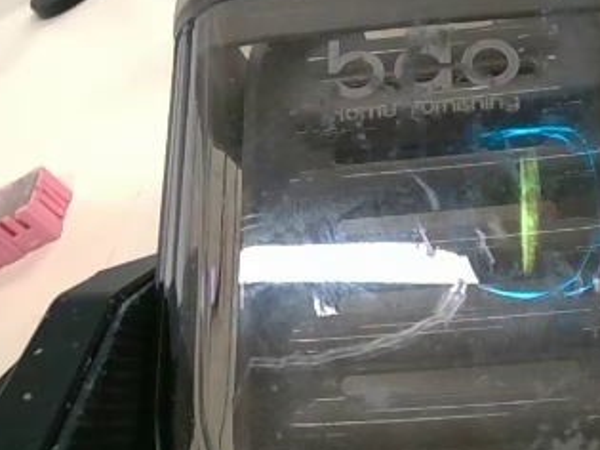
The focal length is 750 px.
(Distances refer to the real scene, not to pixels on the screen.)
### need distance point (524, 319) to point (263, 342)
No need to be exact. Use a full sentence.
Measured point to point, point (524, 319) and point (263, 342) are 3cm apart.

### Estimate the camera's range to point (494, 235). No need to be exact. Use a full sentence.
Point (494, 235) has a depth from the camera of 8cm.

### Depth reading at point (56, 254)? No need to be exact. Use a full sentence.
From the viewpoint of this photo, point (56, 254) is 34cm away.

### how far apart point (494, 235) and point (303, 6)
No need to be exact. Use a full sentence.
Point (494, 235) and point (303, 6) are 4cm apart.

### I'm checking: point (332, 428) further than 6cm from the camera?
Yes

### camera to point (269, 323) distance pls
No need to be exact. Use a full sentence.
Looking through the camera, point (269, 323) is about 8cm away.

### how far between point (332, 428) and point (56, 254)
No need to be exact. Use a full sentence.
Between point (332, 428) and point (56, 254), the distance is 29cm.

